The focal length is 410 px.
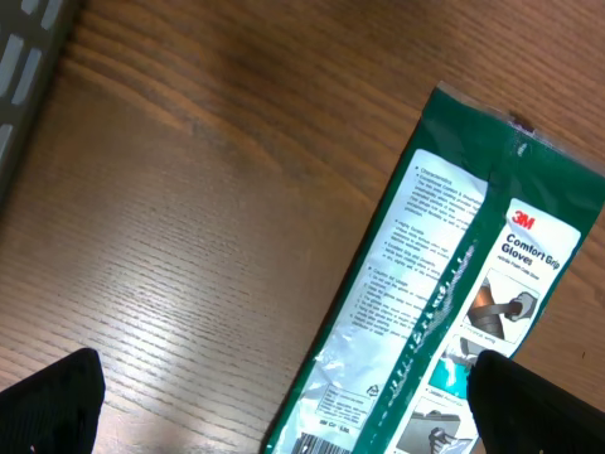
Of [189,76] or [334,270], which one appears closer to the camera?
[189,76]

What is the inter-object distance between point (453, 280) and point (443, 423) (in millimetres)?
97

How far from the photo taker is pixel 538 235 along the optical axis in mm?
272

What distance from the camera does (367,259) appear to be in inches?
10.19

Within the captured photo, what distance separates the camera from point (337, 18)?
246 millimetres

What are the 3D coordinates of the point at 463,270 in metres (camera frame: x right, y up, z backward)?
(0.102, -0.028, -0.266)

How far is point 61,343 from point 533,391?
0.851 ft

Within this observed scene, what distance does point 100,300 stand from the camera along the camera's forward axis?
0.802 feet

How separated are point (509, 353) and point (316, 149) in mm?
190

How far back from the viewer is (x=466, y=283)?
26.7cm

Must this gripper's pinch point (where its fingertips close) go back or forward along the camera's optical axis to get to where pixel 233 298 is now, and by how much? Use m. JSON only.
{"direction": "forward", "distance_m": 0.163}

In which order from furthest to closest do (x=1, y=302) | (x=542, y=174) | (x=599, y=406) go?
(x=599, y=406), (x=542, y=174), (x=1, y=302)

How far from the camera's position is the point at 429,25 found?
0.256 m

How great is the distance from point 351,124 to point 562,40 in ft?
0.497

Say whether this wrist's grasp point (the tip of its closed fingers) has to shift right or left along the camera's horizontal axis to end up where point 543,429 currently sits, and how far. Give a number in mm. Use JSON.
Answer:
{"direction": "right", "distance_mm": 44}

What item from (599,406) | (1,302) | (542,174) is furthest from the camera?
(599,406)

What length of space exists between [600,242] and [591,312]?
0.051m

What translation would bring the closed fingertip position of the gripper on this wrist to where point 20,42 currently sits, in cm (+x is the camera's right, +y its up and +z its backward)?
(-10.8, 10.8, -6.3)

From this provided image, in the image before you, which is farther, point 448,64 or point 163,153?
point 448,64

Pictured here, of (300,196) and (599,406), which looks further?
(599,406)

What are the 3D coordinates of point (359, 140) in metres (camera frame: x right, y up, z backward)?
(0.035, 0.054, -0.258)

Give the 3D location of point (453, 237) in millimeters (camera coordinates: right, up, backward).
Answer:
(95, -7, -263)

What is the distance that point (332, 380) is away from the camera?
26.4 centimetres

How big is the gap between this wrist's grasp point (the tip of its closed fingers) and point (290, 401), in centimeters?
18.8

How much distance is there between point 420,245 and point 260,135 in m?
0.121

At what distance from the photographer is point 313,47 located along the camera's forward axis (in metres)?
0.246

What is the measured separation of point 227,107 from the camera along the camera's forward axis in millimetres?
242
